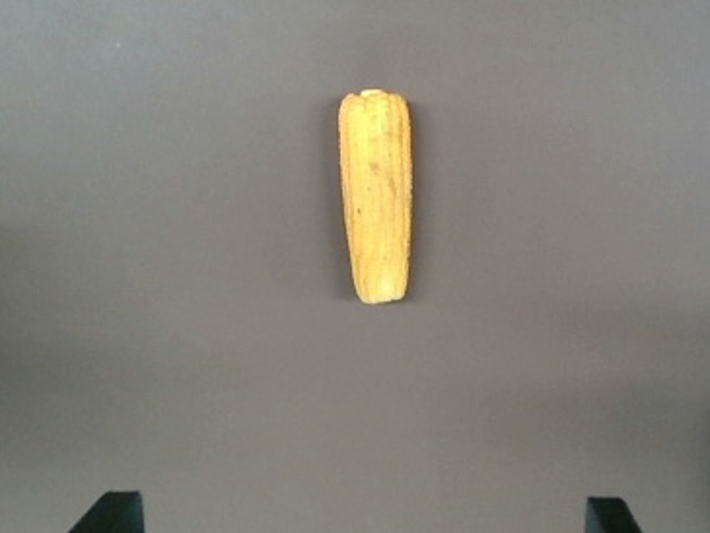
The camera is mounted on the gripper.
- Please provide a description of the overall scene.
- A single yellow, corn-like object with lengthwise ridges lies on a plain grey surface, slightly above the centre of the view. Two dark tips, apparently belonging to the gripper, are visible at the bottom edge. The remainder of the surface is empty, with soft shadows across it.
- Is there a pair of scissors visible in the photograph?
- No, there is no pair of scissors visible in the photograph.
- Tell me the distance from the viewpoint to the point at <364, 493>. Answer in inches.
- 24.8 inches
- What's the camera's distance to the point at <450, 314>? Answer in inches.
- 23.4 inches
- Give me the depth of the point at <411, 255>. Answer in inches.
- 23.1 inches
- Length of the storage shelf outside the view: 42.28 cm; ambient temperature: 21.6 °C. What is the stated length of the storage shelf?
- The stated length of the storage shelf is 42.28 cm.
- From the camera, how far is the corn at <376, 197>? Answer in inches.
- 21.0 inches
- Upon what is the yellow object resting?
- On a plain grey surface.
